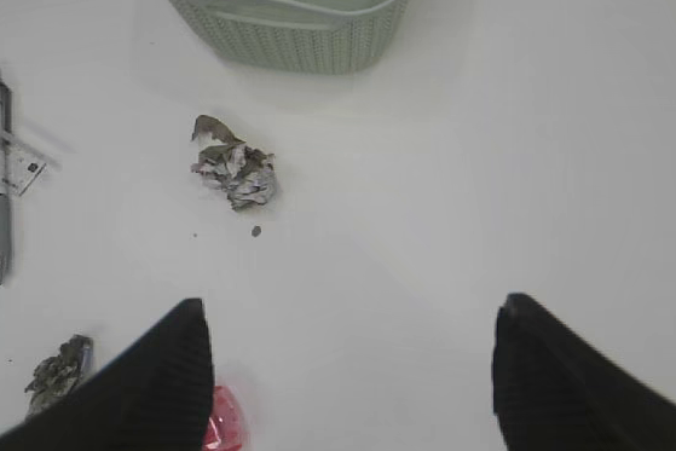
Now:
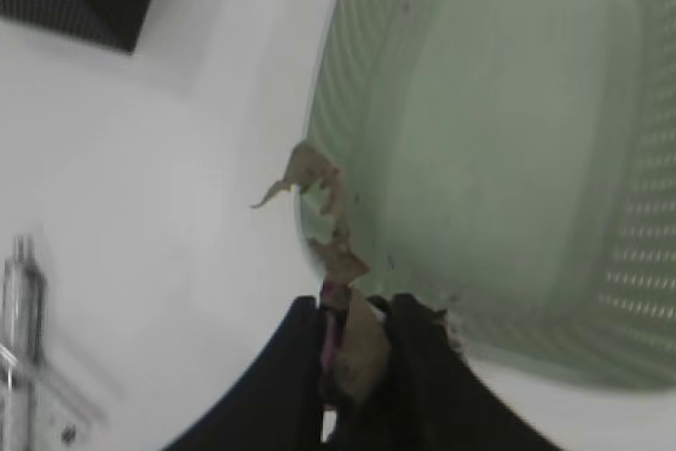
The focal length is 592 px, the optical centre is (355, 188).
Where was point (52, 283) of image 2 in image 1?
[17, 93]
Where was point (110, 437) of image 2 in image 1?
[63, 175]
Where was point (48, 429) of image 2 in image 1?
[19, 165]
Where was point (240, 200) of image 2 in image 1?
[138, 24]
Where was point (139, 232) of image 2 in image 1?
[72, 52]
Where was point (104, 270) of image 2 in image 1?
[50, 77]
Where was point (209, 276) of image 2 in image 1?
[122, 72]
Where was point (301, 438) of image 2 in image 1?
on the gripper
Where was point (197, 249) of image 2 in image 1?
[112, 57]
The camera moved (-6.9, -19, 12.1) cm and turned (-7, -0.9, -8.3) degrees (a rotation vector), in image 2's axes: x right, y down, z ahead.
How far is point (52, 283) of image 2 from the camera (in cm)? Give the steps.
Same point in image 1: (17, 93)
Lens distortion: small
With the camera's turn undone = (17, 93) rotated by (7, 0.9, 8.3) degrees = (41, -31)
Shift in y = -31 - 283 = -314 px
Pixels from centre = -31 - 188 = -219 px
Depth = (focal length * move down - pixels from centre * move ahead) / shift = (592 * (-19) - (-219) * 12.1) / (-314) = (-11248 - (-2649.9)) / (-314) = -8598.1 / (-314) = 27.4 cm
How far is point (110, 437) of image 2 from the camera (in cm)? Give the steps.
Same point in image 1: (63, 175)
Lens distortion: small
With the camera's turn undone = (63, 175) rotated by (7, 0.9, 8.3) degrees = (81, 61)
Shift in y = 61 - 437 = -376 px
Pixels from centre = 61 - 188 = -127 px
Depth = (focal length * move down - pixels from centre * move ahead) / shift = (592 * (-19) - (-127) * 12.1) / (-376) = (-11248 - (-1536.7)) / (-376) = -9711.3 / (-376) = 25.8 cm
